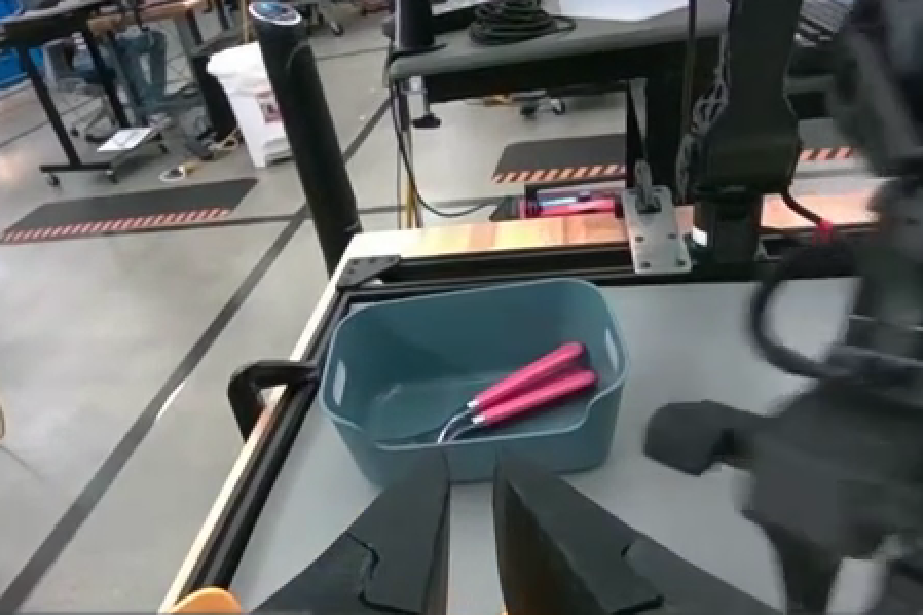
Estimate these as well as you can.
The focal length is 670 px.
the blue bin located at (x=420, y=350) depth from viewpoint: 54.7 centimetres.
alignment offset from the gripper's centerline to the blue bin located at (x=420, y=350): Left by 0.4 centimetres / down by 12.4 centimetres.
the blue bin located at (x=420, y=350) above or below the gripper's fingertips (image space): Above.
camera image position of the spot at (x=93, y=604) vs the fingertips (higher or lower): Lower.
